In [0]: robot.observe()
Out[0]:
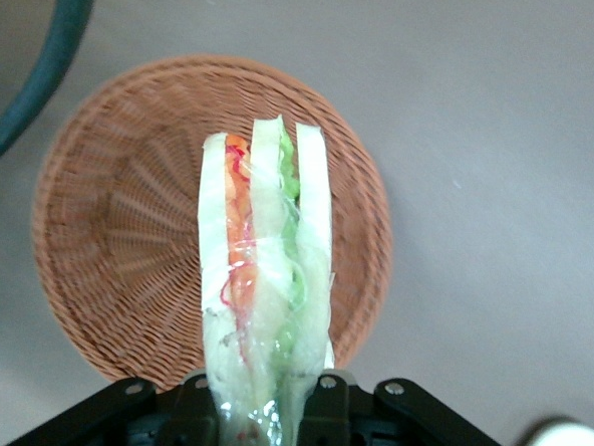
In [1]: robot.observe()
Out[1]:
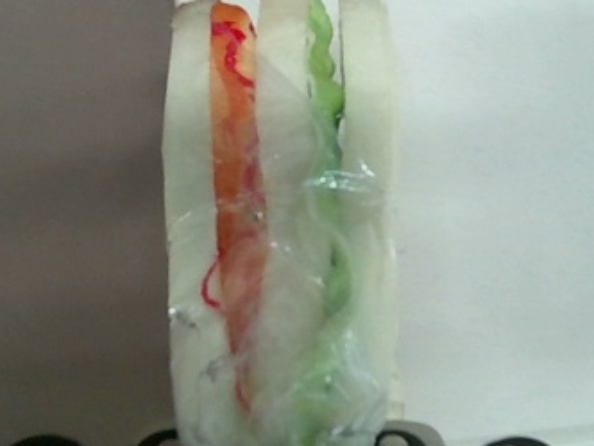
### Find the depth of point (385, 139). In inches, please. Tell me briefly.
It's 5.0 inches away.

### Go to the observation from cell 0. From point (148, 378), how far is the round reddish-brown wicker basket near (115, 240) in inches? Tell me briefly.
Somewhere around 5.0 inches.

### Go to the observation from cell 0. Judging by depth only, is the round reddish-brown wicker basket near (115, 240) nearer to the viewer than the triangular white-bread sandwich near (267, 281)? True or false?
False.

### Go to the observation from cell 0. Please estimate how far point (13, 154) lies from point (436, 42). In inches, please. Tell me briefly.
It comes to 15.8 inches.

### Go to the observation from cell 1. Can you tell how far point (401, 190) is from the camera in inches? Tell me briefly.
Maybe 11.3 inches.

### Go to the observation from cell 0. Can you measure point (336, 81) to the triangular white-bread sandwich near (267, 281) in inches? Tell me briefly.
10.2 inches

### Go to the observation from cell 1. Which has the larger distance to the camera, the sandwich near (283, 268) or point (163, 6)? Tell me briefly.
point (163, 6)

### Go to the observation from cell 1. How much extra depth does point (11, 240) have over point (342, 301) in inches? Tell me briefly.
About 8.1 inches.

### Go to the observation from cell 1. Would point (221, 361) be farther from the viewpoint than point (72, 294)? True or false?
False.

